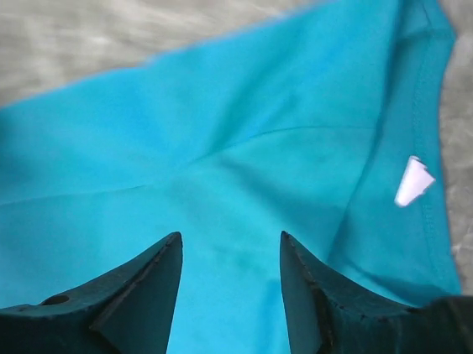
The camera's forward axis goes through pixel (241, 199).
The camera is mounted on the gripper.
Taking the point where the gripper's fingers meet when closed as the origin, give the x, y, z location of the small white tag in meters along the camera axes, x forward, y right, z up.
0.057, 0.115, 0.030
